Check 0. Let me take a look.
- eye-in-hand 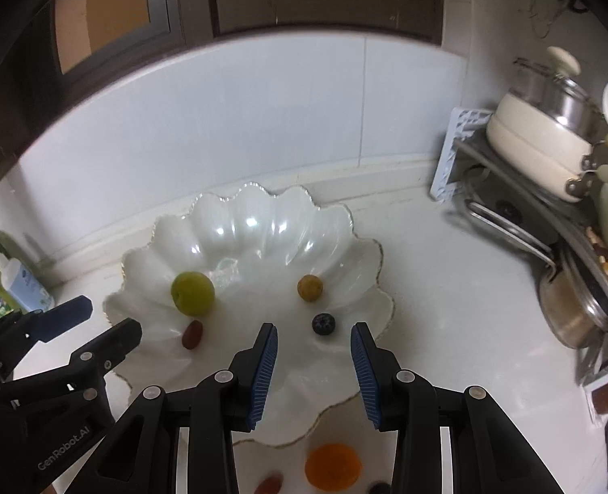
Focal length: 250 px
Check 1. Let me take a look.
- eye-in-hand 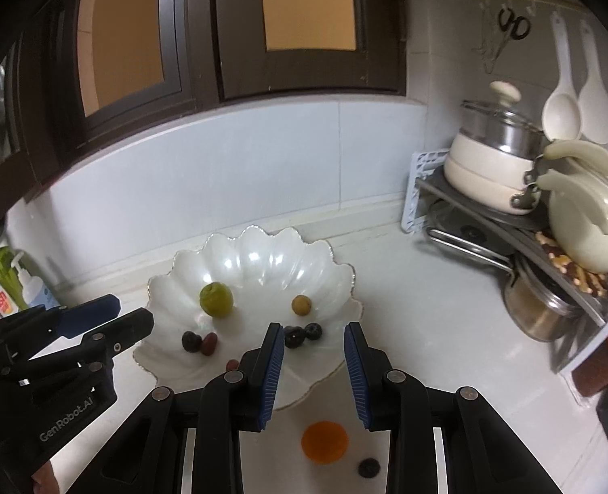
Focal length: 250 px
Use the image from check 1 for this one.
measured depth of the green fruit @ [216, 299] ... 0.305 meters.
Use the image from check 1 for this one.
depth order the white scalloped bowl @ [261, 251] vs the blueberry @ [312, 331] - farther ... The white scalloped bowl.
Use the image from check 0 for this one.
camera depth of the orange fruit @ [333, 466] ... 0.131 meters.
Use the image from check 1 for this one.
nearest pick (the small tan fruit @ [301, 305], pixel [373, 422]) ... Pixel [373, 422].
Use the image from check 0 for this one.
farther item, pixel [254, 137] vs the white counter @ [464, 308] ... Pixel [254, 137].
